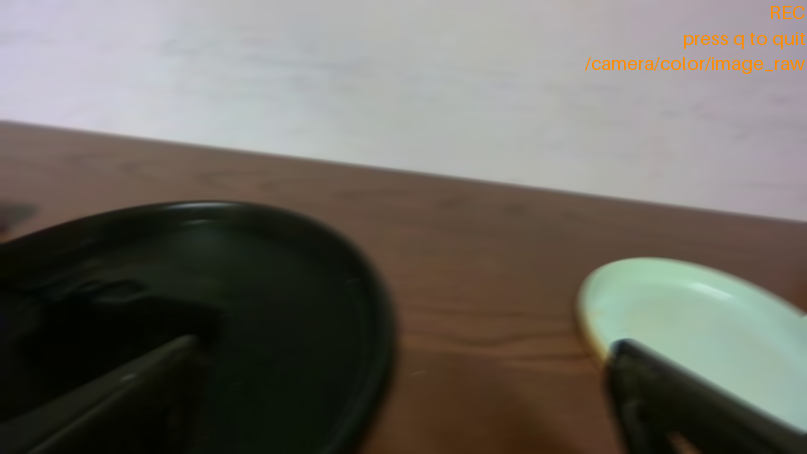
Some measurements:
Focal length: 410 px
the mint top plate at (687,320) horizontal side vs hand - right
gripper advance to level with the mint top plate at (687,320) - 0.225 m
